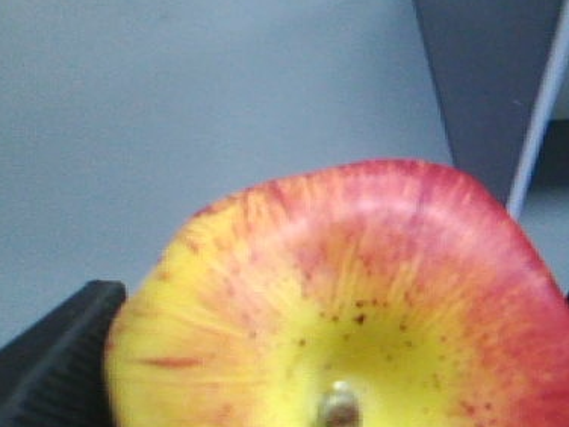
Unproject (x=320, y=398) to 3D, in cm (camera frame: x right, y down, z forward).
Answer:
(0.5, 2.5, 10.3)

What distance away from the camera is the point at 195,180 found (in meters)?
1.379

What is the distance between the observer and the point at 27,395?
9.3 centimetres

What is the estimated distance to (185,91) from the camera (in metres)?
1.504

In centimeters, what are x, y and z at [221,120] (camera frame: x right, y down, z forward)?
(-12.2, -18.1, 145.5)

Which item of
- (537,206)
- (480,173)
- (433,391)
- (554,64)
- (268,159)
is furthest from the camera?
(268,159)

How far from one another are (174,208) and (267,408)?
1.264 meters

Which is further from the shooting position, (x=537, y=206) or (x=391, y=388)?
(x=537, y=206)

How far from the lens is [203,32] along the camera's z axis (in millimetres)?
1596

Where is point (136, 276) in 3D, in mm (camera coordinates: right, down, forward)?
(-242, 102, 1275)

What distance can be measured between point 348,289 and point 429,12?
4.729 ft

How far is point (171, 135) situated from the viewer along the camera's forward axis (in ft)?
4.732

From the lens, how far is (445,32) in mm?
1338

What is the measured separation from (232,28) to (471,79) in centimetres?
61.3

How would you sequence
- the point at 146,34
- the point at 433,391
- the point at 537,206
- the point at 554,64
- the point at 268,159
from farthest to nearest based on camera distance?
1. the point at 146,34
2. the point at 268,159
3. the point at 537,206
4. the point at 554,64
5. the point at 433,391

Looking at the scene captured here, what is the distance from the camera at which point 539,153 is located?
136.8 cm

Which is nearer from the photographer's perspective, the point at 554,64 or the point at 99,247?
the point at 554,64

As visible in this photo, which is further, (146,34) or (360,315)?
(146,34)

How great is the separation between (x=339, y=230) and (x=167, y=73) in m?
1.478

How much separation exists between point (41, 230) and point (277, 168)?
1.379ft

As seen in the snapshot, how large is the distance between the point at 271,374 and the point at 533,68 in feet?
2.841

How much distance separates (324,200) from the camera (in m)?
0.109

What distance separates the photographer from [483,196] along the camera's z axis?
111mm
